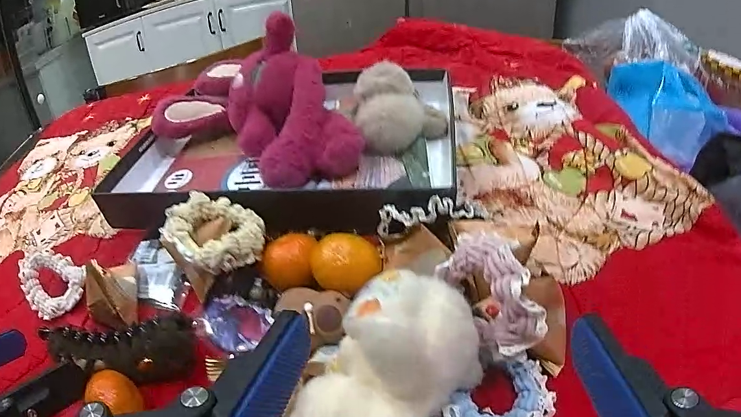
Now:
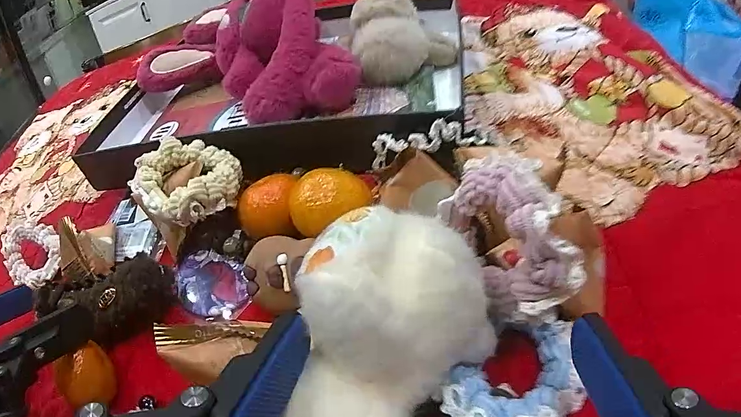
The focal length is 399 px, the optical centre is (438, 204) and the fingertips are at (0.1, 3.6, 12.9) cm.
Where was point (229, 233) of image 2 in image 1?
[251, 281]
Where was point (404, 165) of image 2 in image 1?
[411, 236]
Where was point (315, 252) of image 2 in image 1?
[362, 302]
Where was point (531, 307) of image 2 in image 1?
[507, 350]
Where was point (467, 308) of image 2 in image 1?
[469, 347]
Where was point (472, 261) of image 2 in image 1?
[469, 312]
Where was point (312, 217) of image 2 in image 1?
[334, 274]
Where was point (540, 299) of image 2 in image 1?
[514, 344]
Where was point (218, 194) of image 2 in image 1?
[248, 249]
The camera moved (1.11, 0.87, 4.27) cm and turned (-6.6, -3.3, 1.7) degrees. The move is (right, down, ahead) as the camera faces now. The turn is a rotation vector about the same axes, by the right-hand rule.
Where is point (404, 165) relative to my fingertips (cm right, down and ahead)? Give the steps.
In image 1: (411, 236)
Lens distortion: small
Corrected for the turn = (411, 236) rotated by (6.6, 3.3, -1.7) degrees = (434, 190)
Parallax in x = 434 - 404 = 30 px
Pixels from centre = 434 - 438 = -4 px
Depth = (focal length * move right - pixels from centre * move ahead) / parallax = (399 * 1.11 - (-4) * 4.27) / 30 = (442.89 - (-17.08)) / 30 = 459.97 / 30 = 15.3 cm
Right of the camera = (x - centre x) * depth / focal length = (404 - 438) * 15.3 / 399 = -1.3 cm
Down from the camera = (y - centre y) * depth / focal length = (165 - 204) * 15.3 / 399 = -1.5 cm
From the fingertips = (right, down, depth) - fingertips = (-1.3, -1.5, 15.3) - (0.1, 3.6, 12.9) = (-1.4, -5.1, 2.4) cm
Would closing now pinch that exact spot? no
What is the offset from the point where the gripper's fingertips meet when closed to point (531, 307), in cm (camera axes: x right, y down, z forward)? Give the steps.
In image 1: (507, 350)
Lens distortion: too large to triangulate
Estimated depth ≈ 12.0 cm
Right of the camera = (x - centre x) * depth / focal length = (531 - 438) * 12.0 / 399 = 2.8 cm
Down from the camera = (y - centre y) * depth / focal length = (307 - 204) * 12.0 / 399 = 3.1 cm
From the fingertips = (right, down, depth) - fingertips = (2.8, 3.1, 12.0) - (0.1, 3.6, 12.9) = (2.7, -0.5, -0.9) cm
Would closing now pinch that exact spot? maybe
